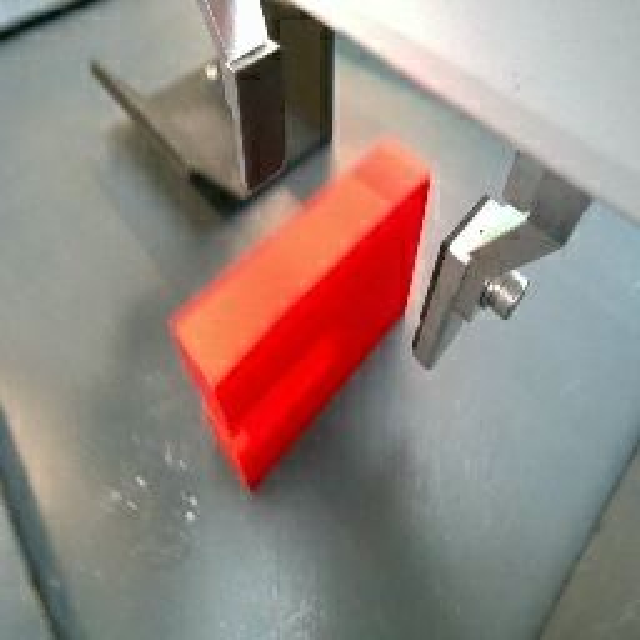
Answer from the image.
Prompt: Find the depth of the point at (108,191). [inches]
Response: 9.8 inches

Prompt: Find the depth of the point at (326,353). [inches]
Response: 6.0 inches

Prompt: Find the depth of the point at (141,171). [inches]
Response: 10.1 inches

